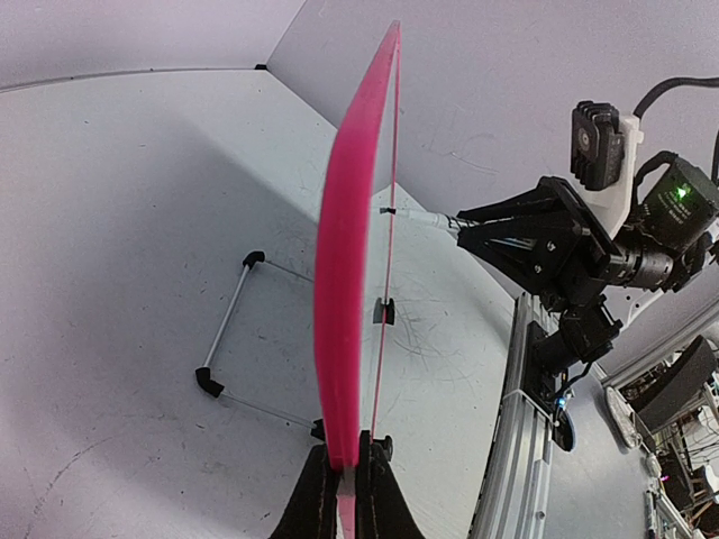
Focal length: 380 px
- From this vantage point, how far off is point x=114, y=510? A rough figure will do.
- 17cm
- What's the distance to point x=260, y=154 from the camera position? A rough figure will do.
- 52cm
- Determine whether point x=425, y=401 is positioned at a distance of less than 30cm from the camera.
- no
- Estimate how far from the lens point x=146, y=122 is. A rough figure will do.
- 42cm
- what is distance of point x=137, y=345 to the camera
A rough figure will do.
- 26cm
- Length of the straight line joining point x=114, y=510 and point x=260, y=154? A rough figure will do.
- 47cm
